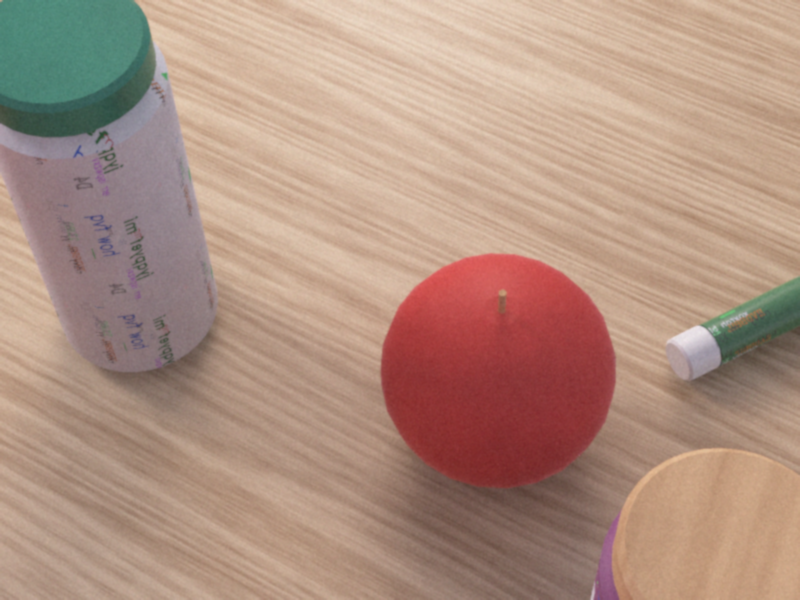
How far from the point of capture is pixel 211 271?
54.0 cm

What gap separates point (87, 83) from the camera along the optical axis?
1.395 feet

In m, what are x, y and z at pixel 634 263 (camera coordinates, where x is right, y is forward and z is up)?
(0.092, 0.568, 0.014)

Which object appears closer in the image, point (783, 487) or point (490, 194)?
point (783, 487)

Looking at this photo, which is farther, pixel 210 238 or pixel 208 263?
pixel 210 238

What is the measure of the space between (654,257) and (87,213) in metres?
0.229

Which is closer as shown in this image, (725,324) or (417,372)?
(417,372)

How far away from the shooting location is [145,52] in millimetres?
434

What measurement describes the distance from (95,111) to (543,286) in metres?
0.155

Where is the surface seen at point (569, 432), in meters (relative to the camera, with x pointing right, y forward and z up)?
(0.055, 0.470, -0.043)

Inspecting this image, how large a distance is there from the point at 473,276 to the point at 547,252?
10.0 centimetres

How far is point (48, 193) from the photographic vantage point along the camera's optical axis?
451 mm

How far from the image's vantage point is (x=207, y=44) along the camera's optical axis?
0.640 m

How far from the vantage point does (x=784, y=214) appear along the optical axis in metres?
0.580

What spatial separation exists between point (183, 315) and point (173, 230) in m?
0.046

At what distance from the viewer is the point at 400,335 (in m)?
0.480

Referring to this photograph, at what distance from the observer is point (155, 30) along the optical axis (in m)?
0.645
